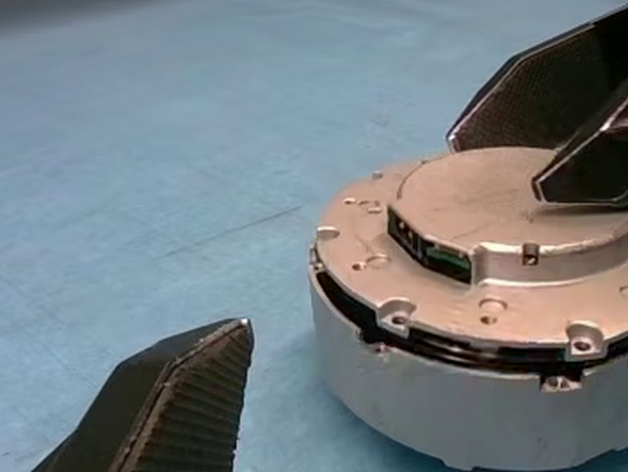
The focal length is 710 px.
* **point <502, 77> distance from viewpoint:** 17.6 centimeters
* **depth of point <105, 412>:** 7.8 centimeters
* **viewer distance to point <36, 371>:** 19.1 centimeters
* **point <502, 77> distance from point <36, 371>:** 14.2 centimeters
